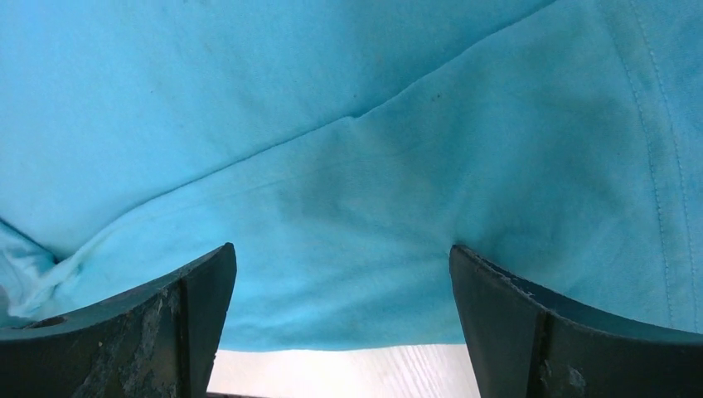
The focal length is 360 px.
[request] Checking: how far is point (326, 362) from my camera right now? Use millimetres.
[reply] 220 millimetres
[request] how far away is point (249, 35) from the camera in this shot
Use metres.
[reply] 0.147 metres
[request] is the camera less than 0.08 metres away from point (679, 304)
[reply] No
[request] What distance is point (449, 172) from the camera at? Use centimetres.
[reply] 13.5 centimetres
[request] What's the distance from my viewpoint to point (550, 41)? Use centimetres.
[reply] 10.6 centimetres
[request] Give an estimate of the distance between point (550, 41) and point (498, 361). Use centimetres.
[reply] 9.5 centimetres
